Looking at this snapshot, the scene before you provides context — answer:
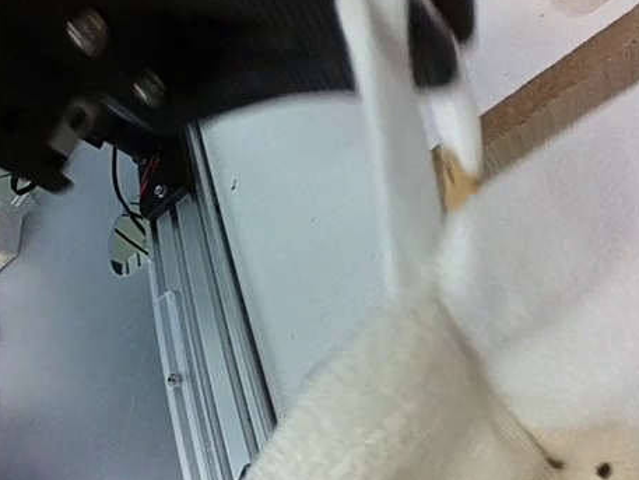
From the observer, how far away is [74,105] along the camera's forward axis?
0.345 ft

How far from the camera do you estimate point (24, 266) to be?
0.65 meters

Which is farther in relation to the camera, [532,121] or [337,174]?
[337,174]

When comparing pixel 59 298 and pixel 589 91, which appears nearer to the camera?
pixel 589 91

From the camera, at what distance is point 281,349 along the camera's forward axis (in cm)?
35.1

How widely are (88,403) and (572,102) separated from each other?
488 millimetres

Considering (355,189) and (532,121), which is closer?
(532,121)

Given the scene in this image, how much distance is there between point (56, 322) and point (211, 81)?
21.64 inches

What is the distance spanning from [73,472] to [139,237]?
265 millimetres

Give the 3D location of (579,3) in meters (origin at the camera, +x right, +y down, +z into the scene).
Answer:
(0.208, -0.183, 0.311)

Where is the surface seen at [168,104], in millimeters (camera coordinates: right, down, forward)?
(-33, -30, 99)

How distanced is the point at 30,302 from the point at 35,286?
2.6 cm

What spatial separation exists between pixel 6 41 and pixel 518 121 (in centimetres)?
15.1

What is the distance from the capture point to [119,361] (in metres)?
0.43

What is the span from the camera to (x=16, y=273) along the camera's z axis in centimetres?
65.9

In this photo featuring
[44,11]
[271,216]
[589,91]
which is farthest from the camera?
[271,216]

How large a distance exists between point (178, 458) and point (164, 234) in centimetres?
21.9

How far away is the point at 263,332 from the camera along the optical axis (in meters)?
0.36

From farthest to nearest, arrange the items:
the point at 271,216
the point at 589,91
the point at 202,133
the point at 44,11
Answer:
the point at 202,133 → the point at 271,216 → the point at 589,91 → the point at 44,11

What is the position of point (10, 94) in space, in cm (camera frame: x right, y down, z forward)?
(-6.5, -3.2, 8.5)

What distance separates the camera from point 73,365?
47.9 cm

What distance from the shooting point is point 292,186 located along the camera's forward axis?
407mm

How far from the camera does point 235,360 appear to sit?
361mm
